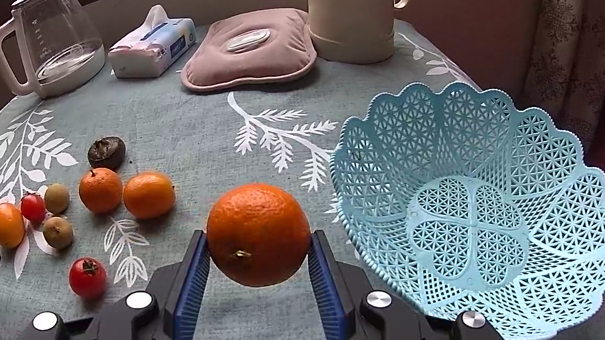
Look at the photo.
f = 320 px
Input: Planning a pinch grasp on the big round orange near <258, 226>: how wide is it? A rough figure will do. Spell it out.
Output: thirty-seven millimetres
Input: Estimate, in the real 3D scene, the distance from the light blue lattice basket near <473, 204> to the big round orange near <258, 226>. A rough figure will do. Spell it out.
Output: one hundred ninety millimetres
